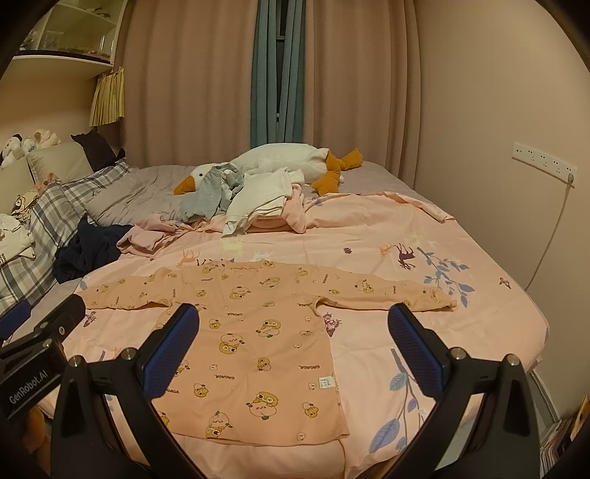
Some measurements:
Question: Where in the image do you see the small white label, and how far from the camera (in centimeters)?
Answer: <326, 382>, 31.1 cm

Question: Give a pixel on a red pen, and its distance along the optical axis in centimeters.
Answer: no red pen in view

Question: How far away does the spot at <215, 314> sit from the point where this was shot (centimeters)? Just the number.
Answer: 44.7

Question: How far does the camera sit from the spot at <437, 311> (centimeters)? Just the number.
Answer: 44.2

